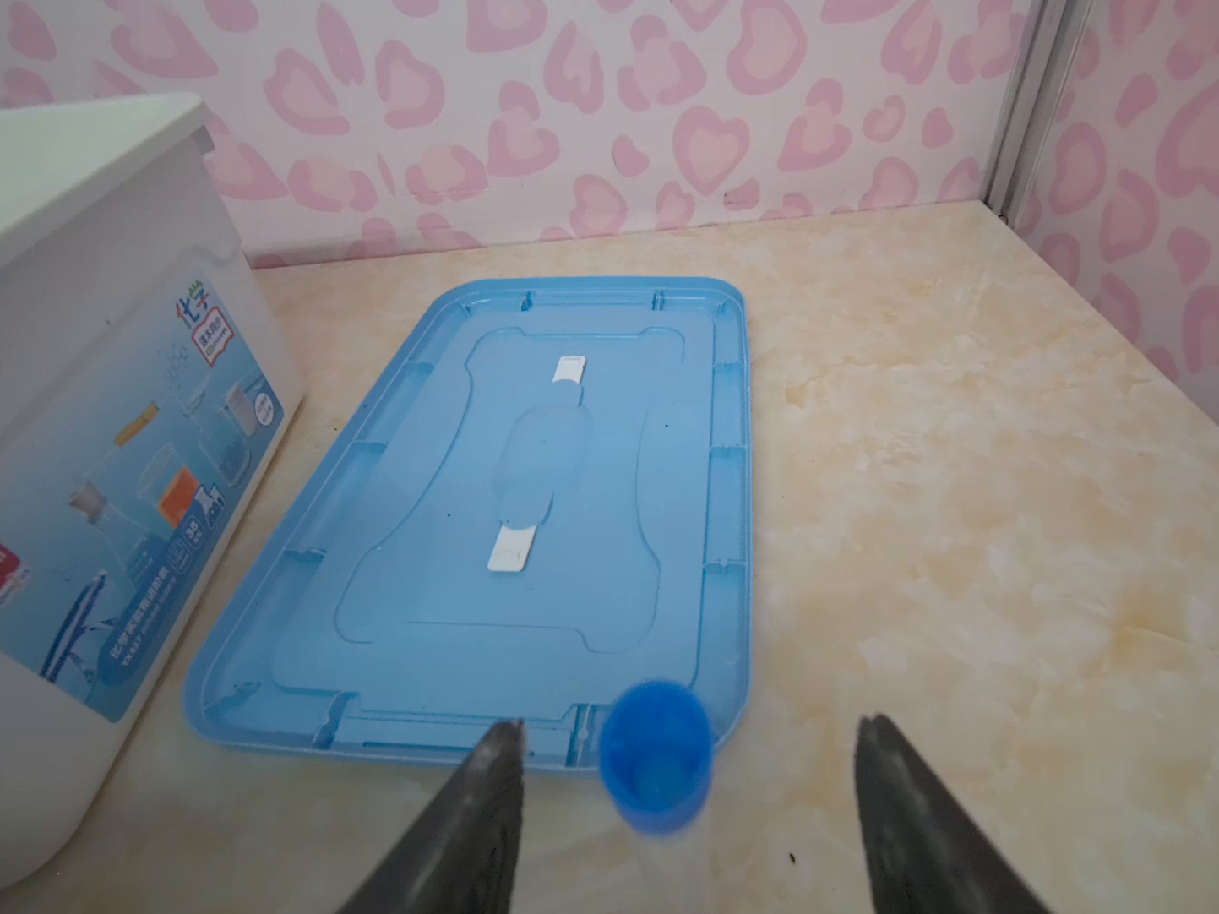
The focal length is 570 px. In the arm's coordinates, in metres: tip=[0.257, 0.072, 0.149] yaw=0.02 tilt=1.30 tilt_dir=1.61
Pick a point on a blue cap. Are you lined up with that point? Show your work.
Blue cap: at (655, 753)
Where the gripper would land if lowered straight down: (680, 751)
Offset right in the image ≈ -0.002 m
Offset up in the image ≈ -0.006 m
Image right, in the arm's axes = (cos(yaw), sin(yaw)) = (cos(0.02), sin(0.02)) = (1.000, 0.020)
Image up, in the arm's axes = (-sin(yaw), cos(yaw)) = (-0.020, 1.000)
Move = offset right * image right + offset up * image up = -0.002 * (1.000, 0.020) + (-0.006) * (-0.020, 1.000) = (-0.002, -0.006) m
Target = tip + move = (0.257, 0.072) + (-0.002, -0.006) = (0.255, 0.066) m
Distance to move = sqrt((-0.002)^2 + (-0.006)^2) = 0.006 m
Lined up (within 0.02 m)? 0.006 < 0.02, so yes
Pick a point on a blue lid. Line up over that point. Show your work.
Blue lid: at (503, 563)
Where the gripper would land if lowered straight down: (680, 751)
Offset right in the image ≈ -0.099 m
Offset up in the image ≈ 0.132 m
Image right, in the arm's axes = (cos(yaw), sin(yaw)) = (cos(0.02), sin(0.02)) = (1.000, 0.020)
Image up, in the arm's axes = (-sin(yaw), cos(yaw)) = (-0.020, 1.000)
Move = offset right * image right + offset up * image up = -0.099 * (1.000, 0.020) + 0.132 * (-0.020, 1.000) = (-0.102, 0.130) m
Target = tip + move = (0.257, 0.072) + (-0.102, 0.130) = (0.155, 0.202) m
Distance to move = sqrt((-0.102)^2 + 0.130^2) = 0.165 m
Lined up to begin with (within 0.02 m)? 0.165 >= 0.02, so no
